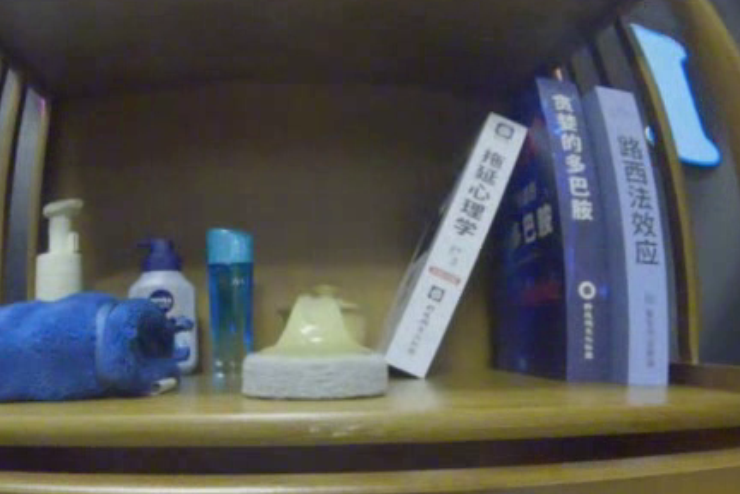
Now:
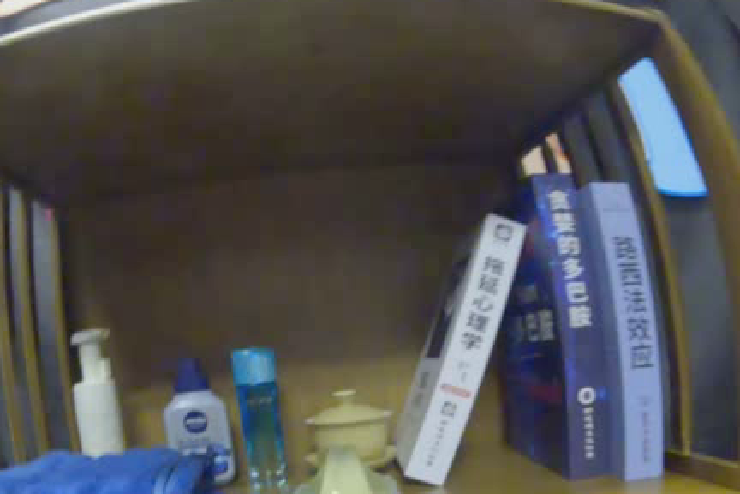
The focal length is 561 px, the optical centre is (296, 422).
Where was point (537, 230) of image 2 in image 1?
[539, 130]
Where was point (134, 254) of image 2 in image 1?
[122, 148]
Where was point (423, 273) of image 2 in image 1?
[417, 190]
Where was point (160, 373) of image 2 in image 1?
[131, 263]
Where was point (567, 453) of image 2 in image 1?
[565, 353]
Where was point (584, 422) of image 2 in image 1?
[584, 319]
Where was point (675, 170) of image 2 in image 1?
[689, 139]
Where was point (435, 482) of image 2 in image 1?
[417, 373]
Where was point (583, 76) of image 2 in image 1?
[593, 6]
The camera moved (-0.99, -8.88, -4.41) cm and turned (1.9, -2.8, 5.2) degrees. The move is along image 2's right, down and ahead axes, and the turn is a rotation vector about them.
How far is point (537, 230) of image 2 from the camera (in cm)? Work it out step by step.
Match in image 1: (539, 130)
Lens distortion: too large to triangulate
Depth ≈ 38.3 cm
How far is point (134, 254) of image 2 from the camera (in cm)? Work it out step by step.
Match in image 1: (122, 148)
Lens distortion: too large to triangulate
Depth ≈ 57.4 cm
